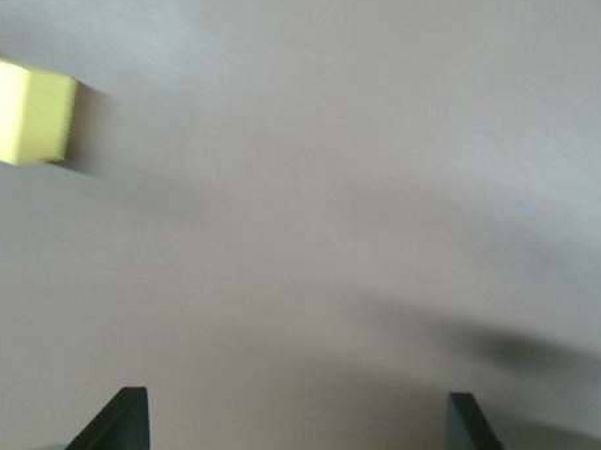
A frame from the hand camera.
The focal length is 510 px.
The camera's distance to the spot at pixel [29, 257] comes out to 40.3 centimetres.
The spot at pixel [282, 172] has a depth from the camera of 38.2 centimetres.
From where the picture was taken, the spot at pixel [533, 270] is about 38.9 centimetres away.
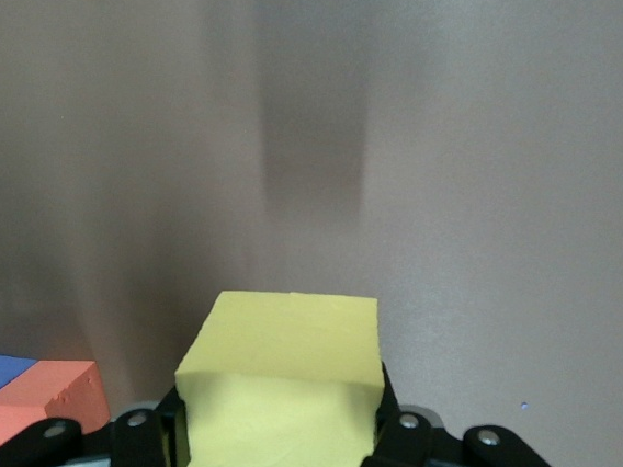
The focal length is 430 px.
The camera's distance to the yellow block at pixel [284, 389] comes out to 12.3 centimetres.
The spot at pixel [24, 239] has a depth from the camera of 35.1 centimetres.
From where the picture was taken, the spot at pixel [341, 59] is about 26.9 centimetres away.
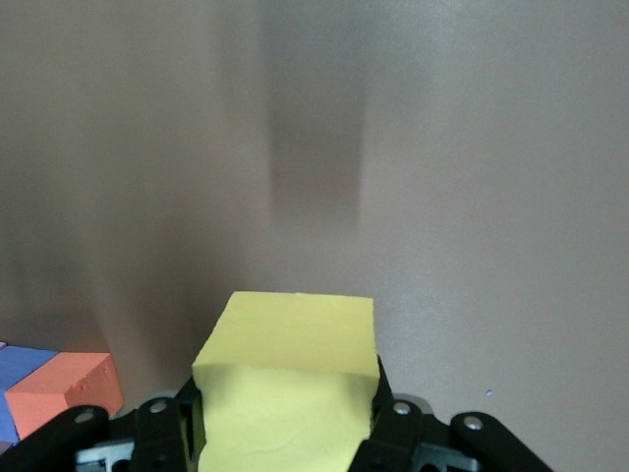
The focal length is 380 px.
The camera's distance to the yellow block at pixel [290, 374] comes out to 12.2 centimetres.
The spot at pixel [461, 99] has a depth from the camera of 26.1 centimetres.
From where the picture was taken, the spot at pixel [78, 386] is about 33.2 centimetres away.
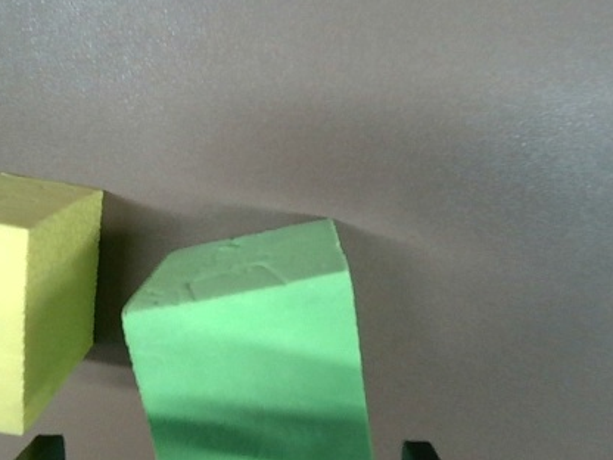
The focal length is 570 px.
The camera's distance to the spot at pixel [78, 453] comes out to 21.9 centimetres.
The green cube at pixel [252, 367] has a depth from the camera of 14.8 centimetres.
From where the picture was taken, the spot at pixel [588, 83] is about 19.3 centimetres away.
